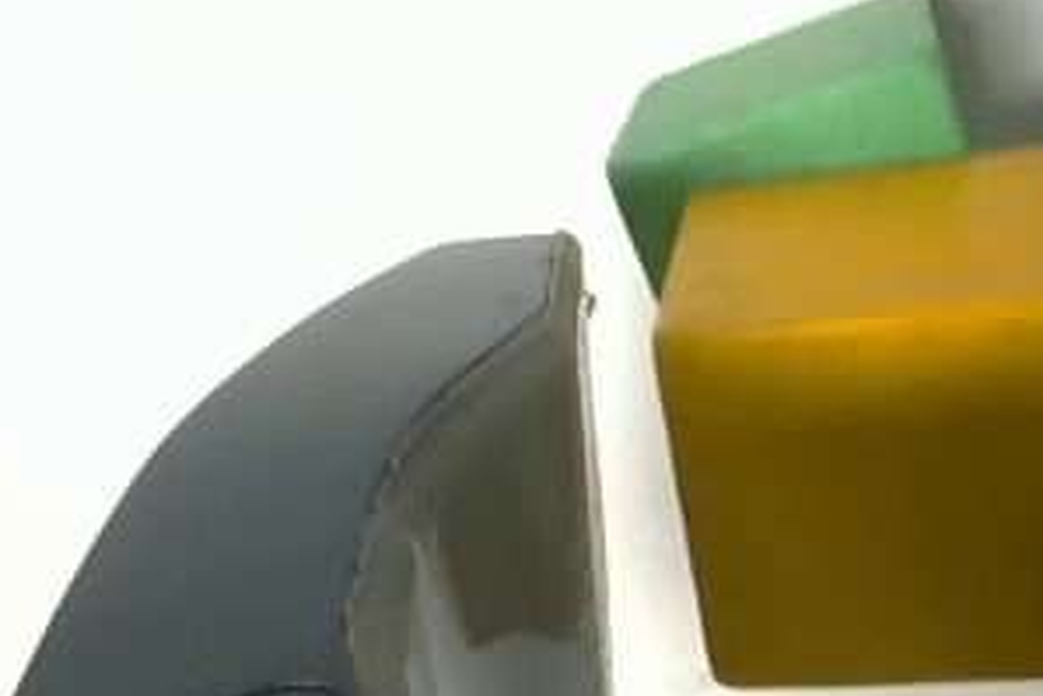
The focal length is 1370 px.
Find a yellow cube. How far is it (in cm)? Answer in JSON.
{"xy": [894, 431], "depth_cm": 11.6}
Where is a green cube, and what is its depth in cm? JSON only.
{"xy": [799, 131], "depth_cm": 15.1}
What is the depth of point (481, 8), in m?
0.191
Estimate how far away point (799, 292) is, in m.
0.121
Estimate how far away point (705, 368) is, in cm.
11.8
